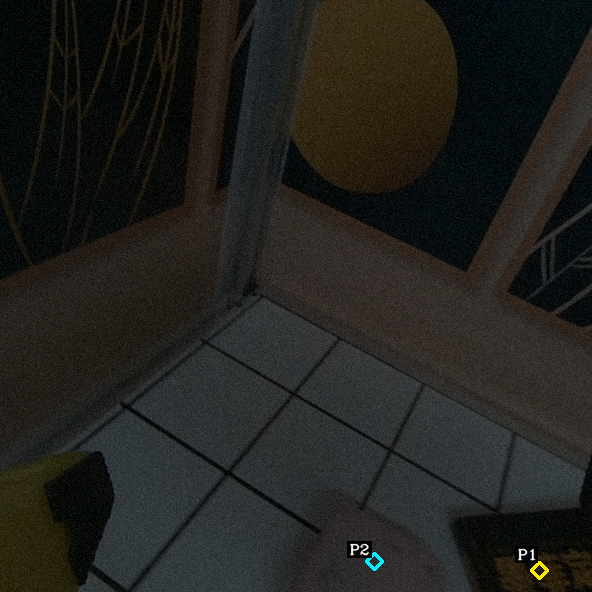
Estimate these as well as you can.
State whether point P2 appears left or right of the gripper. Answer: right
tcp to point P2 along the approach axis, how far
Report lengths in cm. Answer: 13.7 cm
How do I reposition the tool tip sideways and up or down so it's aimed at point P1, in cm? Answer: right by 14.4 cm / down by 26.3 cm
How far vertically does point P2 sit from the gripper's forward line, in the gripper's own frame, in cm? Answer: down by 22.0 cm
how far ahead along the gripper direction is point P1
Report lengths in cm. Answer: 16.0 cm
